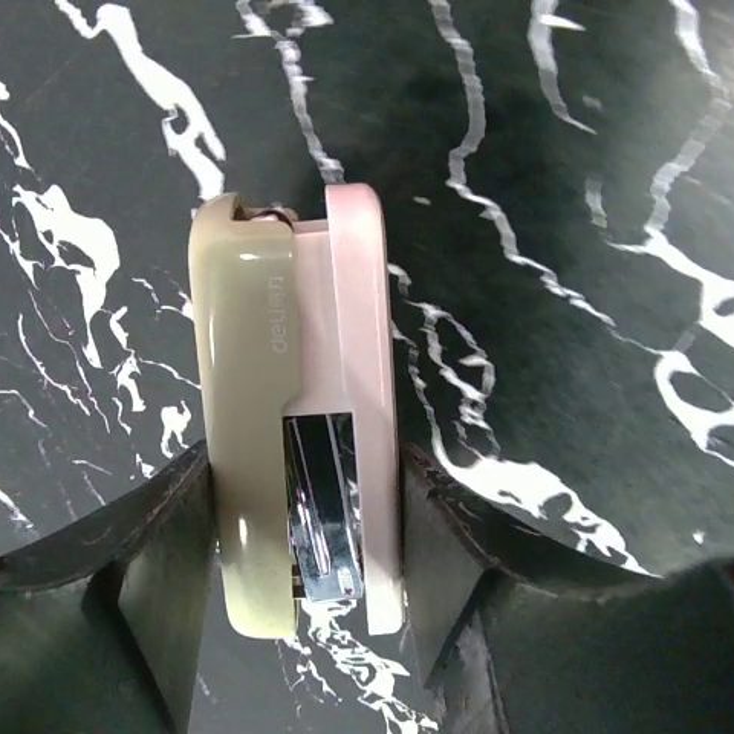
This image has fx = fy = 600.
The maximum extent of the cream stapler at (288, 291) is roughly 8.5 centimeters.
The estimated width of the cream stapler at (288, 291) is 3.8 centimeters.
